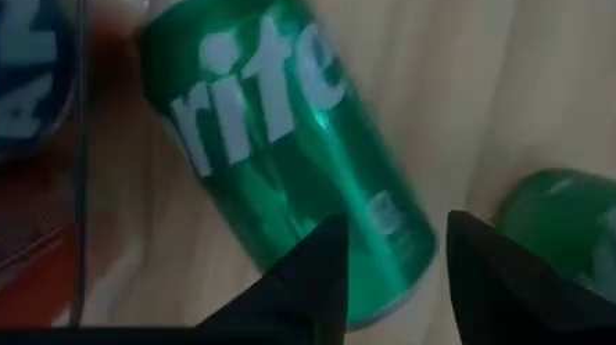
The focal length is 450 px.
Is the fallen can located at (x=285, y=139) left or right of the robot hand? left
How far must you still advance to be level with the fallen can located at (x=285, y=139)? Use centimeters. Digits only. 3.0
